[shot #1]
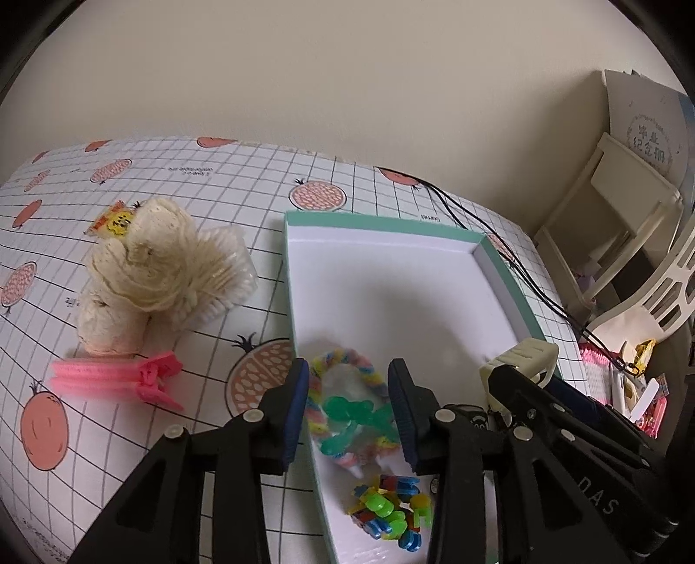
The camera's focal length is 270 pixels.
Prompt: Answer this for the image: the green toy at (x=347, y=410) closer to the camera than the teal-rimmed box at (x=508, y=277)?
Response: yes

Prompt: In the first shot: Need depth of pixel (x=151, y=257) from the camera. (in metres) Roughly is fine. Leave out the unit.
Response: 0.13

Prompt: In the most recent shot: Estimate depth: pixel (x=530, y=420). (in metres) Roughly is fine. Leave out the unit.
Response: 0.09

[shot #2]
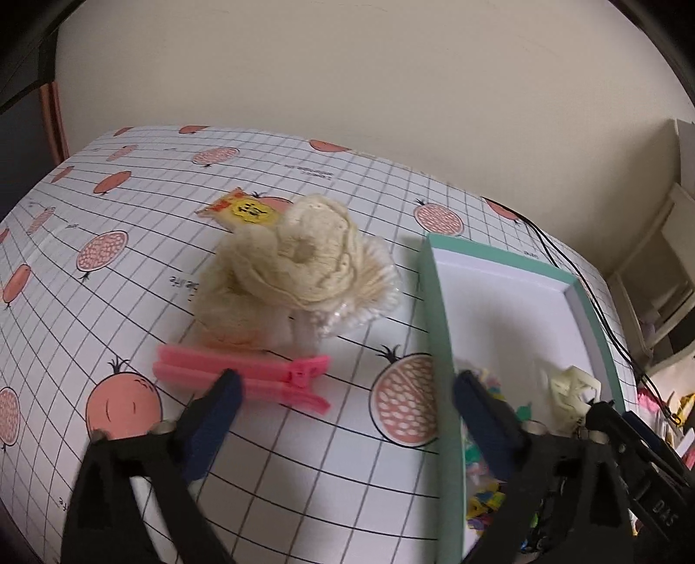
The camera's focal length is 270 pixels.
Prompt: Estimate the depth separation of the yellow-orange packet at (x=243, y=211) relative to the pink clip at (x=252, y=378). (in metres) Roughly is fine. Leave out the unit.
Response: 0.07

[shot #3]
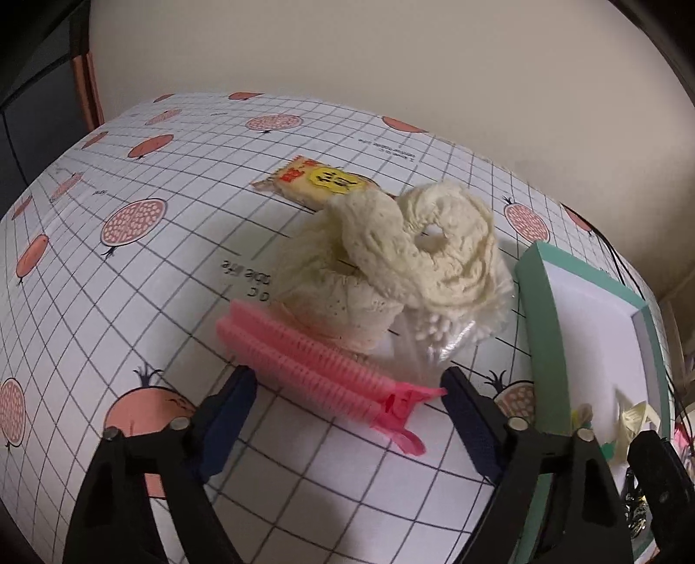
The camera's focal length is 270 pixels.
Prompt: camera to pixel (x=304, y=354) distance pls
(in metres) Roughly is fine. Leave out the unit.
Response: 0.10

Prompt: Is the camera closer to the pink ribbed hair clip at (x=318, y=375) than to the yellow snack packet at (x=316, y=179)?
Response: yes

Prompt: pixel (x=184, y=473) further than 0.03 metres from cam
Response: yes

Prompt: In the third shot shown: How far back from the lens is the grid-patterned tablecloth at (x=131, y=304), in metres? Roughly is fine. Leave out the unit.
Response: 0.13

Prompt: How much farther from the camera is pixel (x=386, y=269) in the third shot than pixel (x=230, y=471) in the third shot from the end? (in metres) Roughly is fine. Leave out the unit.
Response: 0.05

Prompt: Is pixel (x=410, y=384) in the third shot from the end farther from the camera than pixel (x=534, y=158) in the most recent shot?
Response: no

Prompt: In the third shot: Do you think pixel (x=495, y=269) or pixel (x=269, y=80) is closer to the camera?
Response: pixel (x=495, y=269)

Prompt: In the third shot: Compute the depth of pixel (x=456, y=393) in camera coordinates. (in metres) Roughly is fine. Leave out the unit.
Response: 0.09

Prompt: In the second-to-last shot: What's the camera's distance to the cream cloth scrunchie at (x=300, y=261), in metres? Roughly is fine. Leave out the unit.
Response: 0.15

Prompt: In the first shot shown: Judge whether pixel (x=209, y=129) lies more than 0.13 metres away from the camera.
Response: yes

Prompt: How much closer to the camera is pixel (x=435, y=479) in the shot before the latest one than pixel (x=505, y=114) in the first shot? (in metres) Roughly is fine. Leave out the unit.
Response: 0.18

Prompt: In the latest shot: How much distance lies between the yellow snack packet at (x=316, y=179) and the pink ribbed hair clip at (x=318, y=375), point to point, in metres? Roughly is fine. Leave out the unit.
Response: 0.13

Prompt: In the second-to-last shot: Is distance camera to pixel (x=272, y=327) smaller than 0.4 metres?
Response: yes

